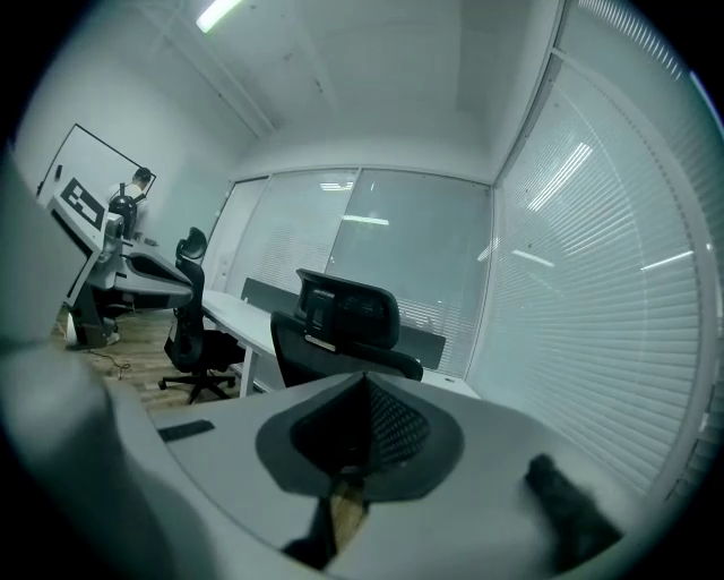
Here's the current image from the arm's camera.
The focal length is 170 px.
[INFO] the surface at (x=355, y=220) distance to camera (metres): 1.42
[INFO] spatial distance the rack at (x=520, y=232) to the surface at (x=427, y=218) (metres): No rack in this image
